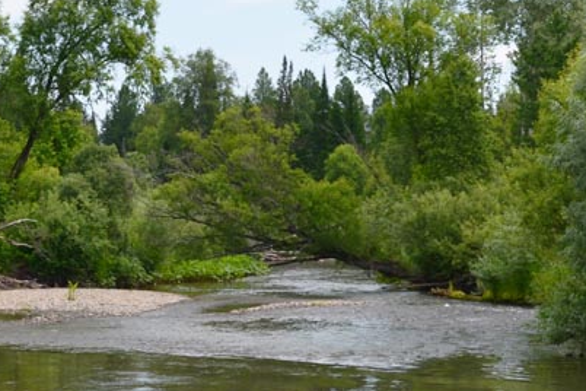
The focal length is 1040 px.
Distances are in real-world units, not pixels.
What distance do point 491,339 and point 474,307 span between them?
807cm

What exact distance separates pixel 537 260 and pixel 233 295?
449 inches

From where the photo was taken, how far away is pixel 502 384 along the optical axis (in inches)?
608

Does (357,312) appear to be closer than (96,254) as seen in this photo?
Yes

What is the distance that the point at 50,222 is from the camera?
38.0 m

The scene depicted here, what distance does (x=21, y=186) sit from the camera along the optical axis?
47.8 metres

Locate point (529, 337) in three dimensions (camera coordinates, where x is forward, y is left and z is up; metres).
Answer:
(21.33, -4.74, -2.86)

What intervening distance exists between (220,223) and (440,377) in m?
24.9

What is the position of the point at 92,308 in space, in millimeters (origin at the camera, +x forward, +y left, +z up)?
(27764, 5401, -3050)

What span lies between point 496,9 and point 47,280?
3302 centimetres

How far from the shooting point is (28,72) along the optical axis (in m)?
47.3

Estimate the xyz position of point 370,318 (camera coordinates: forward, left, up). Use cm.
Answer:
(2562, -189, -301)

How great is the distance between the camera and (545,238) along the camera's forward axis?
75.0 ft

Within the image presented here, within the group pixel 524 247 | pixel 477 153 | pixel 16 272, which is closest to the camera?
pixel 524 247

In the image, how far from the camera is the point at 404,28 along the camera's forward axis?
4841cm

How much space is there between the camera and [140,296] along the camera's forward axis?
3262 centimetres

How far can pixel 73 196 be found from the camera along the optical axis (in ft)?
135

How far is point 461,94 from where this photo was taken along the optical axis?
153ft

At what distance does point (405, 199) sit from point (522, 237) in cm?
1482

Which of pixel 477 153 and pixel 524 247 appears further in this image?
pixel 477 153

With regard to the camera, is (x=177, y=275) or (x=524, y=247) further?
(x=177, y=275)

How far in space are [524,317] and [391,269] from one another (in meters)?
14.5

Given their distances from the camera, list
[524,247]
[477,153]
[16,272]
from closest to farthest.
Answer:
1. [524,247]
2. [16,272]
3. [477,153]
